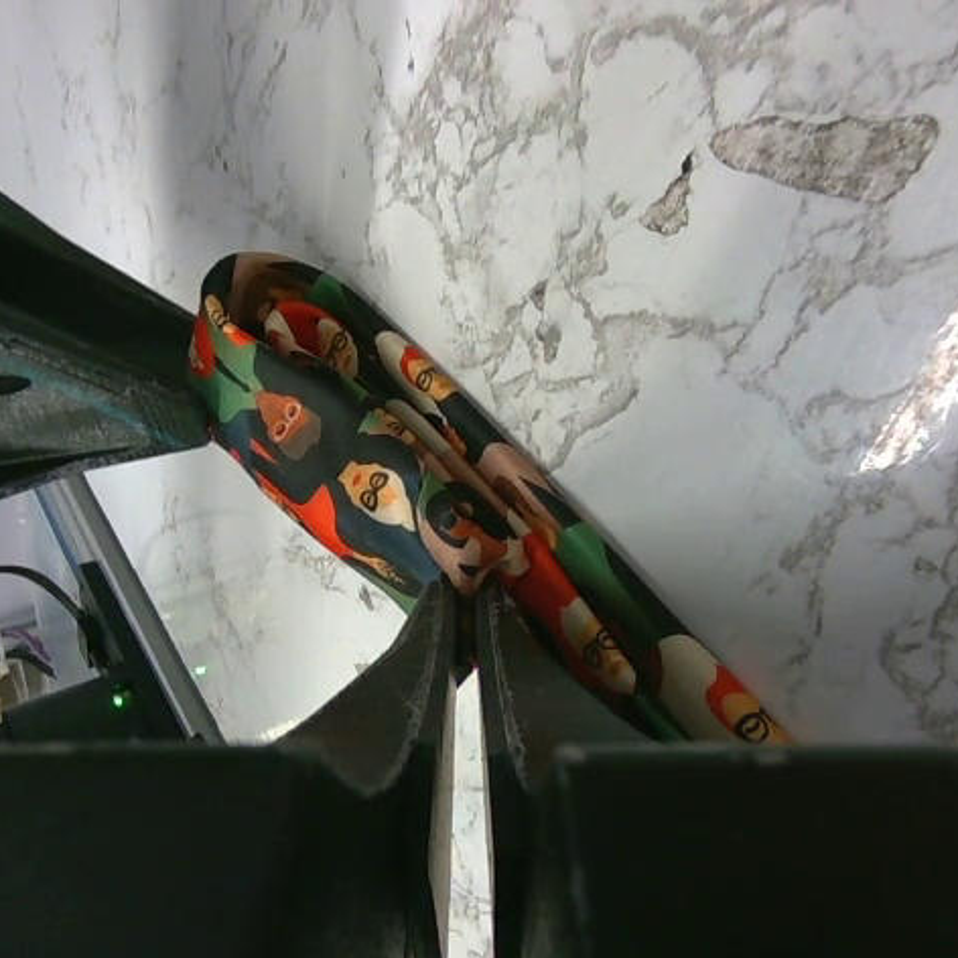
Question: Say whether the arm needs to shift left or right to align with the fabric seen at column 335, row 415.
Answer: Left

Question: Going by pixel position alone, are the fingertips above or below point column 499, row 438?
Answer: Below

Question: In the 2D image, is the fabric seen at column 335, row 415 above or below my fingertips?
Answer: Above

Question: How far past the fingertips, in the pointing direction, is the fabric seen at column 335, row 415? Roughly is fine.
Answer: 3 cm

